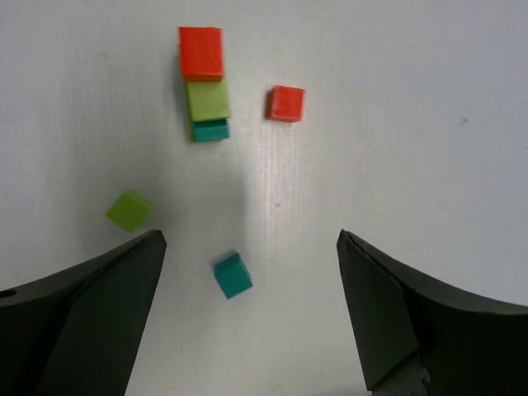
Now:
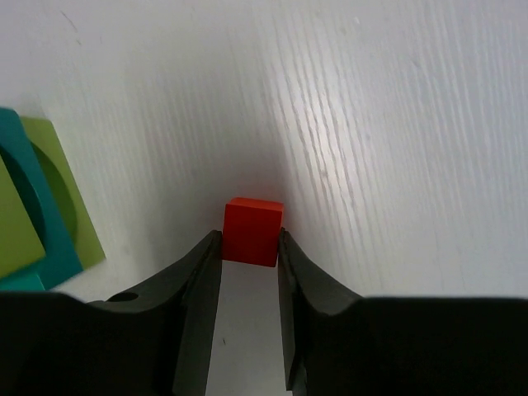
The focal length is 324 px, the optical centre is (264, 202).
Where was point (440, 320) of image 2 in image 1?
on the gripper
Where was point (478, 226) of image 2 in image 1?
[417, 164]
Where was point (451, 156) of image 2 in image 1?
[412, 125]
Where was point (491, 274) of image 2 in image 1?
[419, 191]
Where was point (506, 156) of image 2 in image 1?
[436, 131]
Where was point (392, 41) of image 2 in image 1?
[397, 60]
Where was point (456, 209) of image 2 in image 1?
[410, 153]
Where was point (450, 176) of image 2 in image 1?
[410, 135]
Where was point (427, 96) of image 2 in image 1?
[407, 92]
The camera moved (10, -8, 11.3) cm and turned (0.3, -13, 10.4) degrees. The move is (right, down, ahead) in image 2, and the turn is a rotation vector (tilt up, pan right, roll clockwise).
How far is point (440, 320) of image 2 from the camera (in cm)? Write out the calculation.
Same point in image 1: it moves with the camera, so can't triangulate
Estimated depth ≈ 3.3 cm
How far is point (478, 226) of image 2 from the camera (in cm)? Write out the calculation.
Same point in image 1: (417, 164)
Lens distortion: small
With the camera's turn undone = (417, 164) rotated by (-0.3, 13, -10.4) degrees = (508, 122)
Disparity in y = 122 − 226 = -104 px
Pixels from centre = 122 − 202 = -80 px
Depth = (focal length × move down − pixels from centre × move ahead) ÷ disparity = (324 × (-8) − (-80) × 11.3) ÷ (-104) = (-2592 − (-904)) ÷ (-104) = -1688 ÷ (-104) = 16.2 cm
